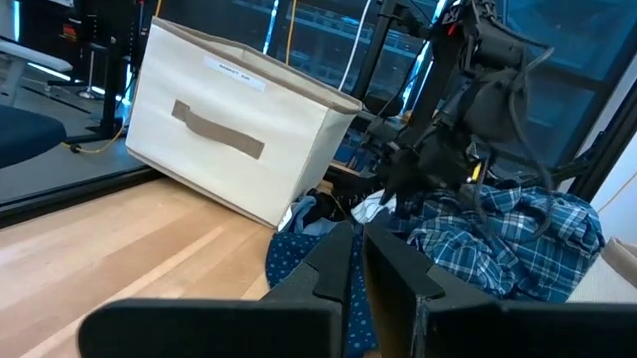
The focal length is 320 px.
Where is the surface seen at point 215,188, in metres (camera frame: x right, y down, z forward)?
(-0.158, 0.015, 0.498)

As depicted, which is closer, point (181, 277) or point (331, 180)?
point (181, 277)

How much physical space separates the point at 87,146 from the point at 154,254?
2.580 meters

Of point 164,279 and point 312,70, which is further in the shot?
point 312,70

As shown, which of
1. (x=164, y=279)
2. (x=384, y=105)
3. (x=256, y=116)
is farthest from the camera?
(x=384, y=105)

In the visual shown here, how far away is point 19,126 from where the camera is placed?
4.135ft

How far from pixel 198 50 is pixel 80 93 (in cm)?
379.2

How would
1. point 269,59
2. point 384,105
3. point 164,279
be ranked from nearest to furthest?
point 164,279 → point 269,59 → point 384,105

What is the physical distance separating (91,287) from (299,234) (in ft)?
0.794

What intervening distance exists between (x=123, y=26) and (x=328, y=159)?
241.7cm

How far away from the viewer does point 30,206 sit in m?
0.353

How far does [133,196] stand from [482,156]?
47.6cm

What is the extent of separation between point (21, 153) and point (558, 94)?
12.784ft

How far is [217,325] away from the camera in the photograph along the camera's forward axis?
0.114 feet

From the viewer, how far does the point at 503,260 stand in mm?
404

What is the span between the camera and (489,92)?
0.360 meters

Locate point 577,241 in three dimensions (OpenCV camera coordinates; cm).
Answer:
(33.8, 8.2, 41.3)

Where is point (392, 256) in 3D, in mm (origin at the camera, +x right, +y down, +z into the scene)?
(18, 19, 77)

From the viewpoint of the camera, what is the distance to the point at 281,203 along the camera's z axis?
477mm

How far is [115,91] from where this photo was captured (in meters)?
2.582

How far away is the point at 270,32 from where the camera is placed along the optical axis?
3290mm

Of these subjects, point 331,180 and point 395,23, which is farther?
point 395,23

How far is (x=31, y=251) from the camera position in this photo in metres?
0.315
